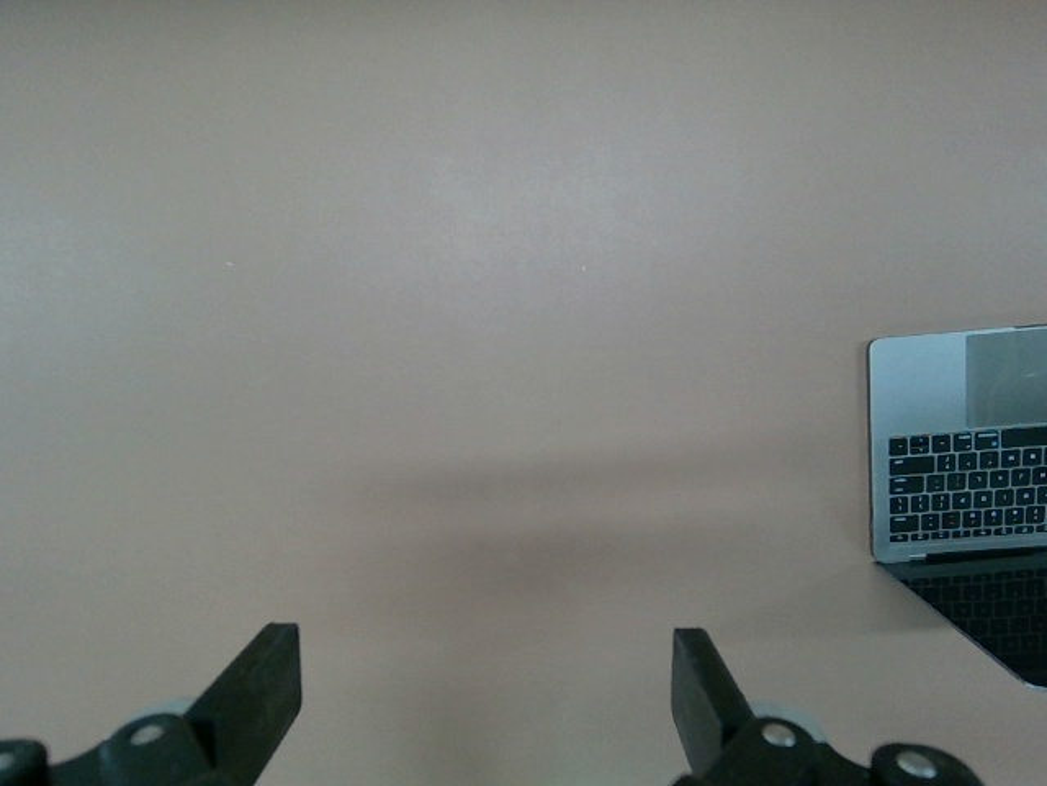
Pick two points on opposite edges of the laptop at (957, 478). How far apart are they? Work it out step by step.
Real size: about 25.2 cm
Edges: (957, 333), (957, 626)
Apparent size = 626 - 333 = 293 px
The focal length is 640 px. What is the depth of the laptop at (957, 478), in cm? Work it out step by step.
Distance = focal length * real size / apparent size = 640 * 25.2 / 293 = 55.0 cm
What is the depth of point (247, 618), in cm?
62.7
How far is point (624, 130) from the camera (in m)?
0.551
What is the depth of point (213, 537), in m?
0.617
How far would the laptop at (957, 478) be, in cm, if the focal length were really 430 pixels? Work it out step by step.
Distance = focal length * real size / apparent size = 430 * 25.2 / 293 = 37.0 cm
